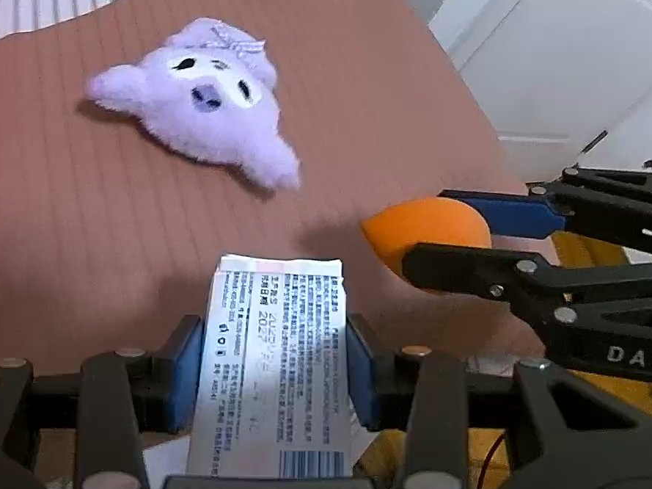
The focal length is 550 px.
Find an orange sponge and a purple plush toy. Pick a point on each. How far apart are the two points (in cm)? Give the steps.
Orange sponge: at (430, 219), depth: about 21.4 cm
Purple plush toy: at (202, 92), depth: about 26.2 cm
Offset across the image: about 11.4 cm
Depth offset = 26.2 - 21.4 = 4.8 cm
Distance = sqrt(offset across the image^2 + depth offset^2) = sqrt(11.4^2 + 4.8^2) = 12.4 cm
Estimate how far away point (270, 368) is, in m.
0.134
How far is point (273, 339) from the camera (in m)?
0.140
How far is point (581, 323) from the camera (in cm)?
14.4
